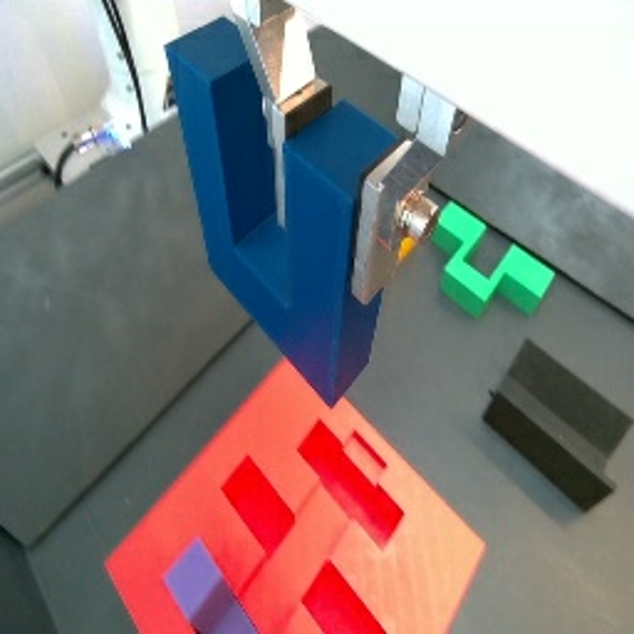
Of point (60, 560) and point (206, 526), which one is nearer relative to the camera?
point (206, 526)

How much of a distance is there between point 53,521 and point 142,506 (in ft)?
0.279

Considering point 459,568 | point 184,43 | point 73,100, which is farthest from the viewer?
point 73,100

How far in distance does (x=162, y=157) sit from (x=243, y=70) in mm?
318

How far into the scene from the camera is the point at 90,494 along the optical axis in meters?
0.403

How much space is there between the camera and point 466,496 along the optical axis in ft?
1.313

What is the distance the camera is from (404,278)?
545 millimetres

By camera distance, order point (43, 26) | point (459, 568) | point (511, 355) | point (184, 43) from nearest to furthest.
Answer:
point (184, 43) → point (459, 568) → point (511, 355) → point (43, 26)

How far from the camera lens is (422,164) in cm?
11.4

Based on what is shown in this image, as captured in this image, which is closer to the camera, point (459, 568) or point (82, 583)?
point (459, 568)

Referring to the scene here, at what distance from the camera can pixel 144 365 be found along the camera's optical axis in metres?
0.429

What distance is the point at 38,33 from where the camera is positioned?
27.33 inches

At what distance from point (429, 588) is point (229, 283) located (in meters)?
0.245

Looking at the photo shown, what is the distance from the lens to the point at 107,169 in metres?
0.409

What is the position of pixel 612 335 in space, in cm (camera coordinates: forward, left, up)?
(49.7, -39.3, -1.5)

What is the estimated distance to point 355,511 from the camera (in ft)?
1.264

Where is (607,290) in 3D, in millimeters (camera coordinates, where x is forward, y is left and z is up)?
(513, -399, 29)

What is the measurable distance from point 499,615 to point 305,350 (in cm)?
30.4

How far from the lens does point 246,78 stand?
0.163 meters

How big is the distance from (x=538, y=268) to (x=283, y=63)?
1.629 ft

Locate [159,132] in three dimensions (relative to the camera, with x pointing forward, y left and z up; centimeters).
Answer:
(43.7, 17.0, 15.9)

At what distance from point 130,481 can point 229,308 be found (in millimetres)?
183

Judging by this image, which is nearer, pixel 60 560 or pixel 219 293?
pixel 60 560
